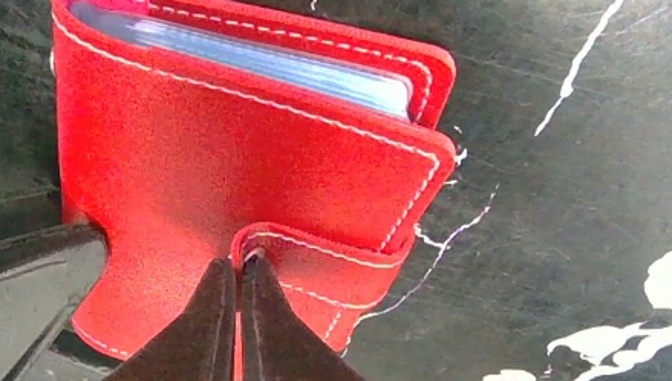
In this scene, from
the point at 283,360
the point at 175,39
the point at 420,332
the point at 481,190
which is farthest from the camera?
the point at 420,332

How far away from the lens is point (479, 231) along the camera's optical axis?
15.9 centimetres

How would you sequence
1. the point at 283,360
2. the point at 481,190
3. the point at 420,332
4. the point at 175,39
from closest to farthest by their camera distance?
the point at 283,360 → the point at 175,39 → the point at 481,190 → the point at 420,332

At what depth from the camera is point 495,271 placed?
16.9 cm

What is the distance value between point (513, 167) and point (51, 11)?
0.318ft

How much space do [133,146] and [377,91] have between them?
4.9 cm

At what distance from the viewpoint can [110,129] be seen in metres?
0.127

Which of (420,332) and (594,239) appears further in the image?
(420,332)

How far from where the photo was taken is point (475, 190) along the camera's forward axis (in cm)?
15.0

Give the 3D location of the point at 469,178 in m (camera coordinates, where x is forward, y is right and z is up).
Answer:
(0.148, 0.028, 0.003)

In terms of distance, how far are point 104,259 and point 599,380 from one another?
5.55 inches

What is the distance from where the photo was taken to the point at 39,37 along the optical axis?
0.131 metres

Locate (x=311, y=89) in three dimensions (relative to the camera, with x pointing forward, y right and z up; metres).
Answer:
(0.121, -0.005, 0.018)

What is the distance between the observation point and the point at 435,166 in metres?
0.125

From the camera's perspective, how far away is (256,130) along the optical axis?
12.2cm

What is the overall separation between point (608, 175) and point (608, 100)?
20 mm

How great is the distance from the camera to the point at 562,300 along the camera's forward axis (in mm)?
174

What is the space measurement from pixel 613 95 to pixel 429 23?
1.47 inches

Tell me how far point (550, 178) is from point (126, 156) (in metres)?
0.088

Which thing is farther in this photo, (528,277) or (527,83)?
(528,277)

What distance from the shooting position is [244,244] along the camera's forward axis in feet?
0.463

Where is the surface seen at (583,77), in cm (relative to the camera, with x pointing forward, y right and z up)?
(12.8, 4.5, 2.1)

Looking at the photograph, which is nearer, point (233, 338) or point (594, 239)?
point (233, 338)
